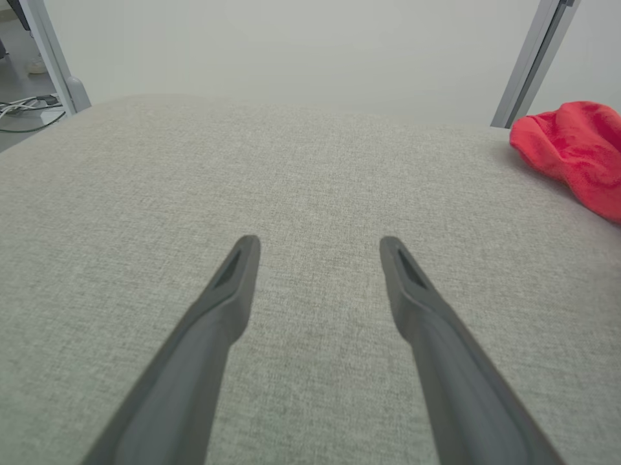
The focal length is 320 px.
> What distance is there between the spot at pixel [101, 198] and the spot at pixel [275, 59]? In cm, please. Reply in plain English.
The Euclidean distance from the spot at pixel [101, 198] to the spot at pixel [275, 59] measures 51.5 cm.
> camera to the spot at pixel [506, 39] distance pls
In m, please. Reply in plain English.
The camera sees the spot at pixel [506, 39] at a depth of 0.510 m.
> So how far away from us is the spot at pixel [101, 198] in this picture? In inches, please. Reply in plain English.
Seen from the camera, the spot at pixel [101, 198] lies at a depth of 9.0 in.
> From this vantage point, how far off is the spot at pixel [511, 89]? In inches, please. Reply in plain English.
In this image, the depth of the spot at pixel [511, 89] is roughly 22.1 in.
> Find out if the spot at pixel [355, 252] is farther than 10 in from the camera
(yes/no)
No.
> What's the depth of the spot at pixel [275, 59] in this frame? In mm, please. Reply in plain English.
The camera sees the spot at pixel [275, 59] at a depth of 623 mm.
